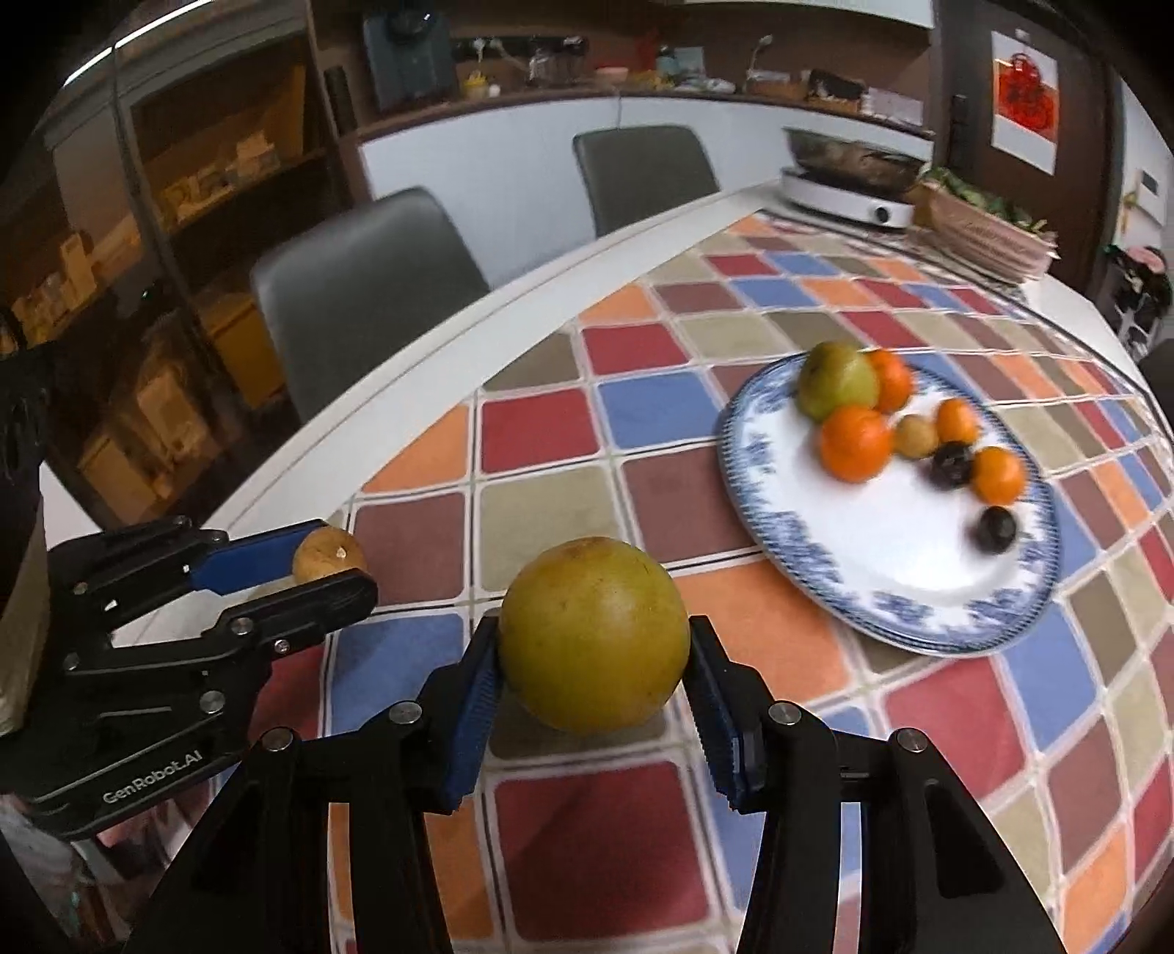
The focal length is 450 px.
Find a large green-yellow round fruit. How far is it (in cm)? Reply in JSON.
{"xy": [595, 635], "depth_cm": 8.7}
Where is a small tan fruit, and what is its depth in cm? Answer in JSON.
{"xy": [329, 553], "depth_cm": 12.0}
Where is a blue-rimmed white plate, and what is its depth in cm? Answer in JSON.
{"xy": [902, 558], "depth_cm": 17.6}
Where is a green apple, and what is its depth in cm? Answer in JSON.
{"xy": [836, 381], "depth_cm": 21.0}
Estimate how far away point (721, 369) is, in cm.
28.4
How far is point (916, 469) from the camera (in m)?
0.208
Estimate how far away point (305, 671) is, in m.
0.174
